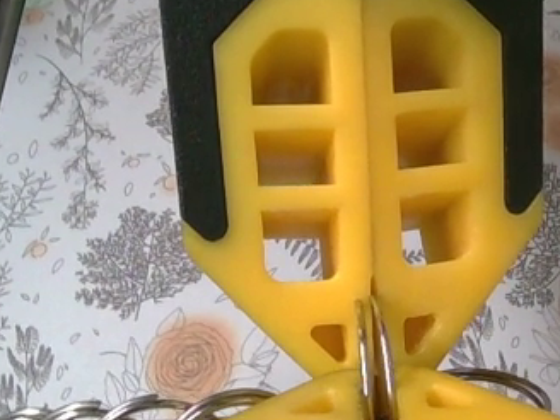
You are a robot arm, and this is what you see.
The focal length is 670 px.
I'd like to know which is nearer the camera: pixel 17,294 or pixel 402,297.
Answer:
Pixel 402,297.
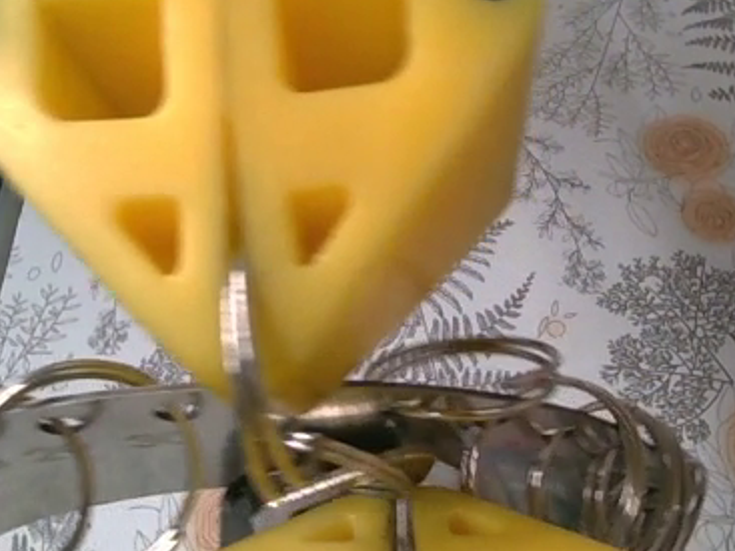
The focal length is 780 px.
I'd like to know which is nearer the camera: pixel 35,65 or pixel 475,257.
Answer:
Pixel 35,65.
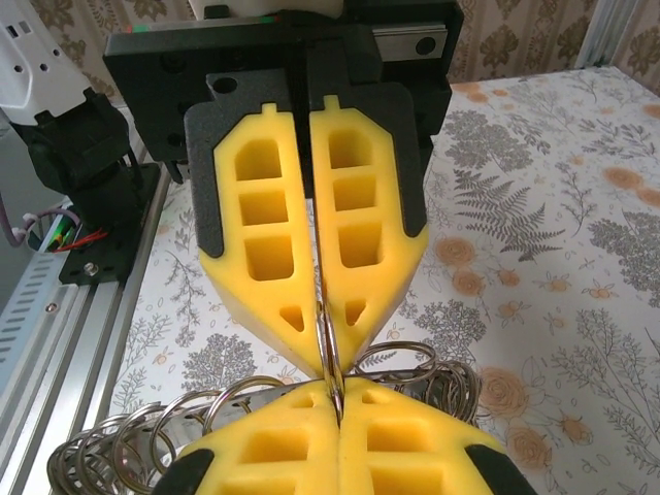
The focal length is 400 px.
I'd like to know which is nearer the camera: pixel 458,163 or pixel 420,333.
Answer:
Pixel 420,333.
